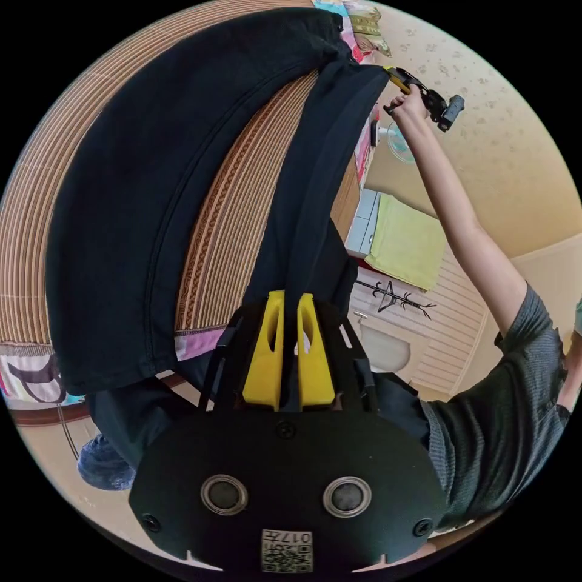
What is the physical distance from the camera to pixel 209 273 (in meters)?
0.212

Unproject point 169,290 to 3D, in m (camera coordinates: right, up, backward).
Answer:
(-0.133, 0.008, -0.153)

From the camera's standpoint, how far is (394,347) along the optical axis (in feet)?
6.966

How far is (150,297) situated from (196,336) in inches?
3.98

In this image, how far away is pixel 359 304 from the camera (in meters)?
2.223

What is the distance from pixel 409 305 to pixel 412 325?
0.916 ft

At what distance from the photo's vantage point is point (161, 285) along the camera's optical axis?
0.142 m

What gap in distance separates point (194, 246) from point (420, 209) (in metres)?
2.344

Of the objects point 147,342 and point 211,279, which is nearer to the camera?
point 147,342

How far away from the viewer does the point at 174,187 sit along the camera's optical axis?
0.119 meters

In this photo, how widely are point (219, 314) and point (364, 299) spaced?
2.205 m

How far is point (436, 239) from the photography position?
1.545m

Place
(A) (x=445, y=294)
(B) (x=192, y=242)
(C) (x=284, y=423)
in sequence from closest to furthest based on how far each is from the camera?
(C) (x=284, y=423) < (B) (x=192, y=242) < (A) (x=445, y=294)

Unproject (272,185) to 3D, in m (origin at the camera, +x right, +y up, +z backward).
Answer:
(-0.037, 0.193, -0.255)

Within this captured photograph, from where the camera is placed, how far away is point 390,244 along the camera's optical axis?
5.505ft

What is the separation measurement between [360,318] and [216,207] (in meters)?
2.343

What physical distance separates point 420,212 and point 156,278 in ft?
7.728

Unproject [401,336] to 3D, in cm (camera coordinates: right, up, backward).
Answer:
(149.2, -54.4, -206.1)

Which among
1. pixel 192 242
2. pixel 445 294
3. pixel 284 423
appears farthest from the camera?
pixel 445 294

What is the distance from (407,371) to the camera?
81.59 inches

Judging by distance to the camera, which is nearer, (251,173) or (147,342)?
(147,342)

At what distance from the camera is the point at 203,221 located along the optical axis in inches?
6.93

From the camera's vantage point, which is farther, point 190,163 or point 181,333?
point 181,333
